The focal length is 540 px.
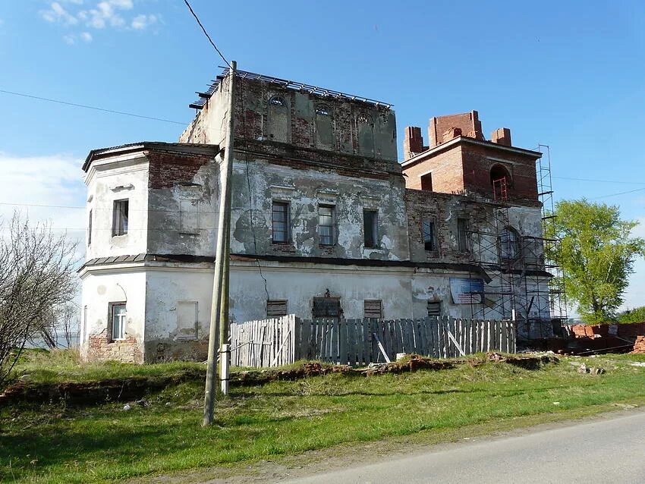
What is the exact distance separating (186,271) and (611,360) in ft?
50.8

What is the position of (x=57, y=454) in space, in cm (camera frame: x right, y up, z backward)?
(-380, -304, -770)

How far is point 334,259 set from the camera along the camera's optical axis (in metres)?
21.2

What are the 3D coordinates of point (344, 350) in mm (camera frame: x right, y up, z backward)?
(634, -3060, -15227)

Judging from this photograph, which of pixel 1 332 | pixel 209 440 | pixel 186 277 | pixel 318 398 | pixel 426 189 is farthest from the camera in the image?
pixel 426 189

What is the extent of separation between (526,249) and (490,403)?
712 inches

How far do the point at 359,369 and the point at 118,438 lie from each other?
704 cm

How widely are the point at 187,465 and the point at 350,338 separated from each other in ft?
28.8

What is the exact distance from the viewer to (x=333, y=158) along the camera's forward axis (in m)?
22.2

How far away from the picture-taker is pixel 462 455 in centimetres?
702

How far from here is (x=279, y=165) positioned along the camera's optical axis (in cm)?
2092

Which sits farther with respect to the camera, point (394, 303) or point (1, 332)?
point (394, 303)

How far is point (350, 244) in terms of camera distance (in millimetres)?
22000

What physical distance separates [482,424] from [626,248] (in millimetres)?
37971

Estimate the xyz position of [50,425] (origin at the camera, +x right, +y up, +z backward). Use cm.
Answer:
(-483, -325, -955)

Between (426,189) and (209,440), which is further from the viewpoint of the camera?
(426,189)

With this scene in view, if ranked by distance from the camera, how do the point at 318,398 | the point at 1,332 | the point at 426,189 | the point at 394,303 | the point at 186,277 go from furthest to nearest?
the point at 426,189 → the point at 394,303 → the point at 186,277 → the point at 318,398 → the point at 1,332

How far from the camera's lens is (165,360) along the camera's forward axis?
18.0 m

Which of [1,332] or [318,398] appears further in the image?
[318,398]

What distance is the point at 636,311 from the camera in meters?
42.5

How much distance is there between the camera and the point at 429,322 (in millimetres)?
17172

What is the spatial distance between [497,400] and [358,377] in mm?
3646

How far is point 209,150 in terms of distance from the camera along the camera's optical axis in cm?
2023
